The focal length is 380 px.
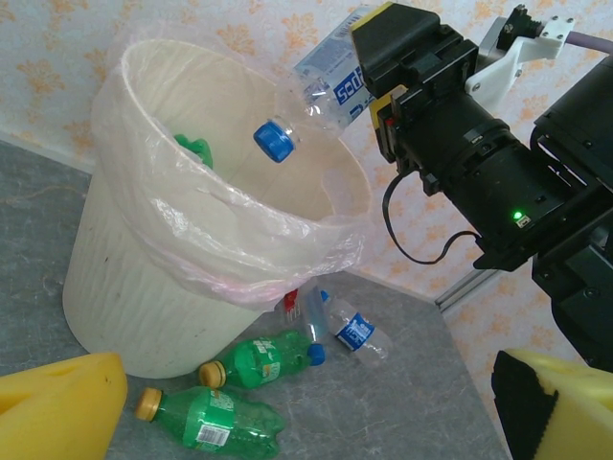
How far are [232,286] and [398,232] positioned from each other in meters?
0.60

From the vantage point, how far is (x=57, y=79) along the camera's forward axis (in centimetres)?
54.2

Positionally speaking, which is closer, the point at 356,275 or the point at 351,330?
the point at 351,330

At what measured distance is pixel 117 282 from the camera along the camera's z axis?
0.34 meters

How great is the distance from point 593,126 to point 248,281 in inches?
9.53

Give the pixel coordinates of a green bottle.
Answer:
[192,149]

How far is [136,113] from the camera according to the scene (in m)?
0.25

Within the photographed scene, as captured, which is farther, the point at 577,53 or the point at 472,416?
the point at 472,416

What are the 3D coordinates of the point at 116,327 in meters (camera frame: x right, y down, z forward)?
(-0.184, 0.096, 0.372)

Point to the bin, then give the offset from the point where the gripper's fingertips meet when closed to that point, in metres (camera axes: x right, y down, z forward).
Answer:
(124, 297), offset (-0.163, 0.026, 0.249)

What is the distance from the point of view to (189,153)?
0.25 meters

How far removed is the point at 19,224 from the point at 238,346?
318mm

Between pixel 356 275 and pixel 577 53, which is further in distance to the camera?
pixel 356 275

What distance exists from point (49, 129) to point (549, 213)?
673mm

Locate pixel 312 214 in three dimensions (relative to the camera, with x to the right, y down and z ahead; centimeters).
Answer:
(1.4, -2.1, 46.8)

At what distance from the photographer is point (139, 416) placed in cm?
37.6

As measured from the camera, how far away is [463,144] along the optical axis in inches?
9.27

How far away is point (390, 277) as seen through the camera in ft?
3.09

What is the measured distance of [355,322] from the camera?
2.108 feet
